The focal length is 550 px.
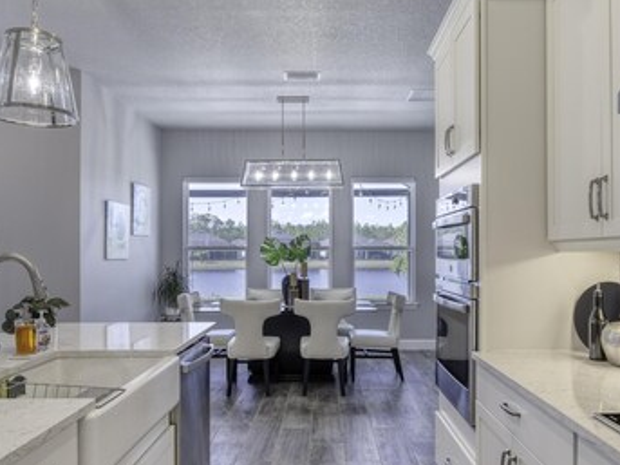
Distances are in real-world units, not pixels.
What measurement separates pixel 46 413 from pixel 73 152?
12.7 feet

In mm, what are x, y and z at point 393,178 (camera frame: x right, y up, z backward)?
(1083, 689, -7126)

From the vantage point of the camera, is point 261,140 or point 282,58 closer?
point 282,58

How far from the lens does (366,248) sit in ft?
23.5

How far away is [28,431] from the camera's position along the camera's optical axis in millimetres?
1225

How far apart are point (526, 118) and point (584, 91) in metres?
0.35

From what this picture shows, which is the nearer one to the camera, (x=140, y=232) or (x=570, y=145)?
(x=570, y=145)

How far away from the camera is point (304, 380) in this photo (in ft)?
16.2

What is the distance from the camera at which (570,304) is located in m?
2.19

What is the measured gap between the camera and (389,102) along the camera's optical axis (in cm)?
571

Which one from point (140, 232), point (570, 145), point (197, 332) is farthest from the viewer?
point (140, 232)

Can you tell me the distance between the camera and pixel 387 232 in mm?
7179

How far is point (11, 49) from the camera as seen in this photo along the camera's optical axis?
2364mm

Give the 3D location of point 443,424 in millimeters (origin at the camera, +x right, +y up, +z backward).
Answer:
(682, -974, -2743)

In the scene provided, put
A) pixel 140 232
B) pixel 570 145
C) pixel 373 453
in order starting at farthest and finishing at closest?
pixel 140 232
pixel 373 453
pixel 570 145

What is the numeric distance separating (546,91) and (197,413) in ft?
6.92

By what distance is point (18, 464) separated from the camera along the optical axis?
116 cm

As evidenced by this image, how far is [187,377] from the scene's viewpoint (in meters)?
2.46

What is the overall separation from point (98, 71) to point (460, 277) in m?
3.79

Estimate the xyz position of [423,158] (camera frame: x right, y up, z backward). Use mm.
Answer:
(1479, 946, -7121)

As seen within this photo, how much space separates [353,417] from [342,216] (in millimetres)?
3353

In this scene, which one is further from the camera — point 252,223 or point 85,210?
point 252,223

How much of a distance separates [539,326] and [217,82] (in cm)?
384
